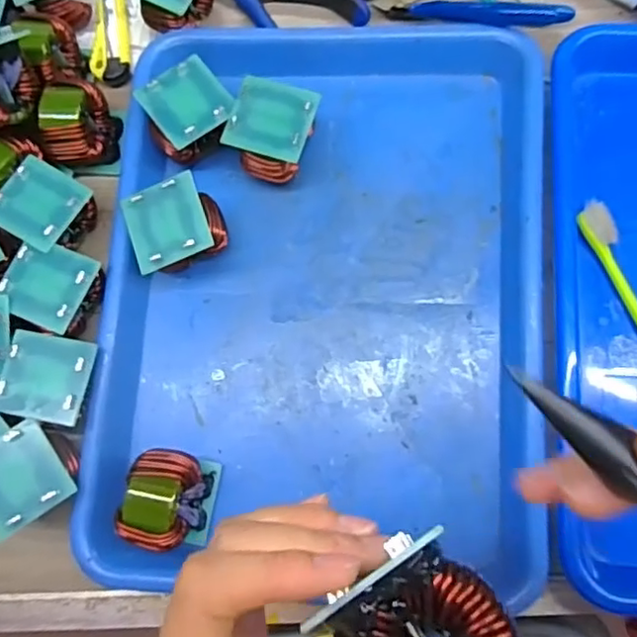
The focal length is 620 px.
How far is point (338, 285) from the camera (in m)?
0.337
